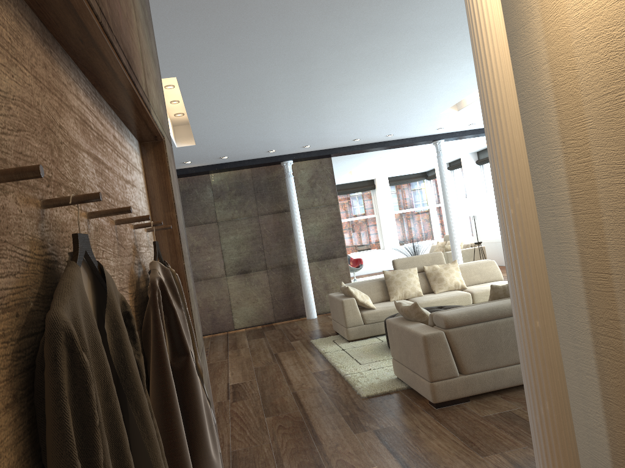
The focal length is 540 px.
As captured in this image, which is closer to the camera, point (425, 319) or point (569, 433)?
point (569, 433)

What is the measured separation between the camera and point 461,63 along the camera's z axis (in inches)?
220

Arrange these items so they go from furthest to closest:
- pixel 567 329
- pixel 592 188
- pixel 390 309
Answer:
pixel 390 309 > pixel 567 329 > pixel 592 188

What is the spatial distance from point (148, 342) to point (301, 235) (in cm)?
823

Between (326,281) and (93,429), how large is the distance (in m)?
9.47

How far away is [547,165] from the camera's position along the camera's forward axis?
2642 mm

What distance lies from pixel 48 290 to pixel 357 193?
668 inches

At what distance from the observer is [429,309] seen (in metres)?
6.66

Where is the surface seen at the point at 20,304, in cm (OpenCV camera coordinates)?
(-40, 10, 75)

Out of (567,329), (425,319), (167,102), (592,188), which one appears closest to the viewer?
(592,188)

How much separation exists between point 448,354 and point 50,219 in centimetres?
370

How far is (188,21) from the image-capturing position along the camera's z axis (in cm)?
354

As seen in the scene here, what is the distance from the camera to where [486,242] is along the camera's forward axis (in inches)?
552

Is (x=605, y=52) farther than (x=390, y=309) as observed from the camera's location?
No

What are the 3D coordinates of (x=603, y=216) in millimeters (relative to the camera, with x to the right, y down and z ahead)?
(1244, -74, 2315)

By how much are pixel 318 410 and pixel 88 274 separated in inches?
155

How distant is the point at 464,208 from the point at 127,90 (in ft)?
37.4

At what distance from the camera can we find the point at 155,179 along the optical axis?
2.31 meters

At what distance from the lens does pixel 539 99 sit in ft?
8.62

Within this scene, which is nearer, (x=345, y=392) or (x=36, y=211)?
(x=36, y=211)

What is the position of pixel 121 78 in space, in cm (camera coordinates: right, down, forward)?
(-52, -43, 149)

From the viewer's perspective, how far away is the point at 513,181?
241 cm

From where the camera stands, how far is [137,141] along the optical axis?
2.25 metres
